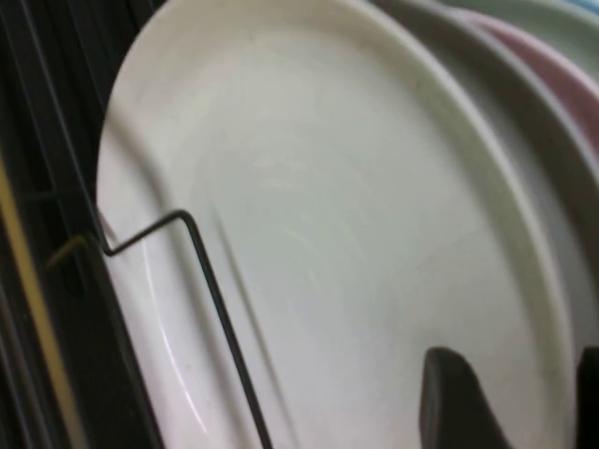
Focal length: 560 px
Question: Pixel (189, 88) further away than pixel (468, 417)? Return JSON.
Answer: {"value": true}

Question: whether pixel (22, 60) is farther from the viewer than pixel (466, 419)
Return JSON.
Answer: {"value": true}

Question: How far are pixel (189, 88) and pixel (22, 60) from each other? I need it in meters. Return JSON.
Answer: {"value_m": 0.126}

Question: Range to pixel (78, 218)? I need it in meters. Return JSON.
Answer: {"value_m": 0.272}

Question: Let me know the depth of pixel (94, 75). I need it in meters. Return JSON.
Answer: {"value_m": 0.297}

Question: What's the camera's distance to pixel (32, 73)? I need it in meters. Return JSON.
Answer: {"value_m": 0.279}

